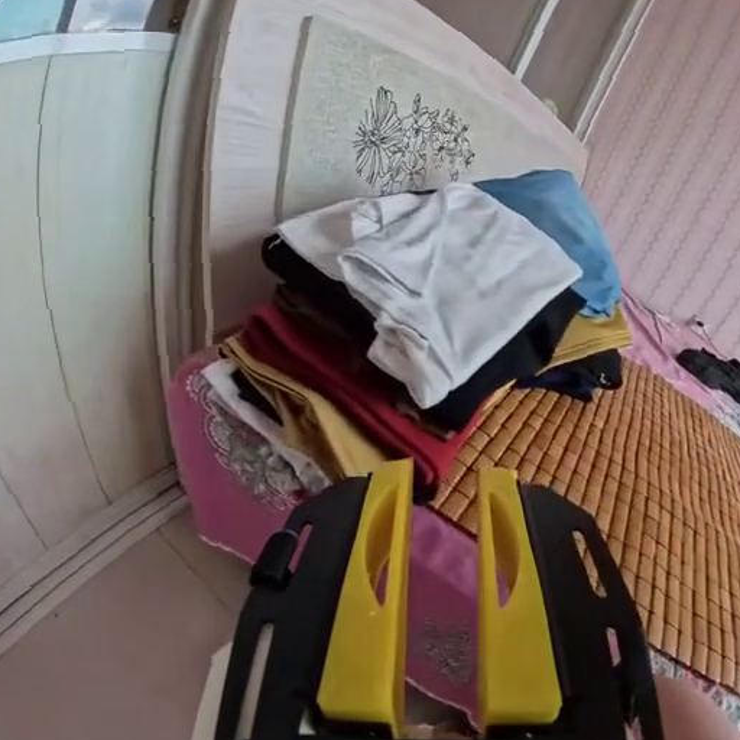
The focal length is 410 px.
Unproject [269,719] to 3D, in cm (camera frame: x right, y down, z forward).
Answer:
(-2.0, 5.5, 5.0)

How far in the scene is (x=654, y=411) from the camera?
0.787 m

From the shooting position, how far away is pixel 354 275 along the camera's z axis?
38.6 centimetres

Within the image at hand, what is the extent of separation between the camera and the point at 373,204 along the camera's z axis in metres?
0.421

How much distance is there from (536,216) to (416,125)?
0.314 m

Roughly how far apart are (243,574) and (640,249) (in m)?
2.269

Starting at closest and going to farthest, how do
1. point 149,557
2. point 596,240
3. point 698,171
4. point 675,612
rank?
point 675,612 < point 596,240 < point 149,557 < point 698,171

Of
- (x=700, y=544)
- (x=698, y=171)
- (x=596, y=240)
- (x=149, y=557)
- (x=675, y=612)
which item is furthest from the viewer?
(x=698, y=171)

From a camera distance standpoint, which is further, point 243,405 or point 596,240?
point 596,240

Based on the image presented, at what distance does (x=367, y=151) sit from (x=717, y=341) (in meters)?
2.089

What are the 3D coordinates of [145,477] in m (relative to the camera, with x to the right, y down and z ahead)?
(-0.522, 0.216, 0.852)

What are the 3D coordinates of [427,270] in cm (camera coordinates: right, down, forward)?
(5.4, -10.0, 40.7)

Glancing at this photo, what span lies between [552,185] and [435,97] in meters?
0.315

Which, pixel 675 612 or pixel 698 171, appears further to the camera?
pixel 698 171

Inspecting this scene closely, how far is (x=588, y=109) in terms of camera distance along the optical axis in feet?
5.531

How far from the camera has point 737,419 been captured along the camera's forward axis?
97.1 centimetres

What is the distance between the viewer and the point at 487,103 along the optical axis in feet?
2.940

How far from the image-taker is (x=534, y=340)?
463 mm

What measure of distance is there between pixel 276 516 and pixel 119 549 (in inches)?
22.56

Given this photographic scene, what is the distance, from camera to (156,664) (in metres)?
0.629

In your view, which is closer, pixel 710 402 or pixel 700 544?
pixel 700 544

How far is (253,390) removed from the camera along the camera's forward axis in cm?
43.5

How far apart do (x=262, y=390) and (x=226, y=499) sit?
27.8 centimetres
